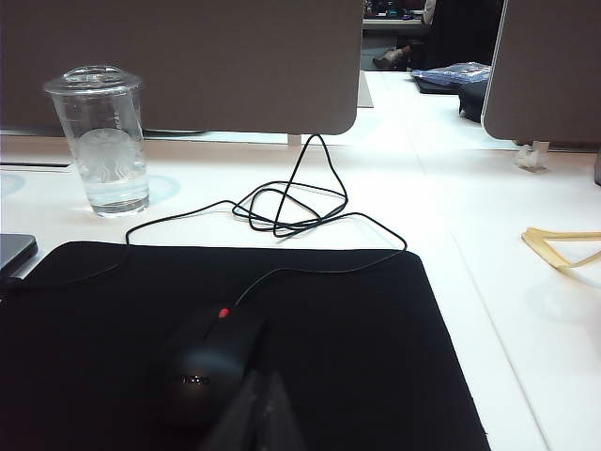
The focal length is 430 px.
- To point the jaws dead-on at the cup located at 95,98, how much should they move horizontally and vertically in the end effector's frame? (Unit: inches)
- It's 8.0 inches left and 1.3 inches down in the gripper's frame.
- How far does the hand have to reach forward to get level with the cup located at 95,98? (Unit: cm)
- About 35.5 centimeters.
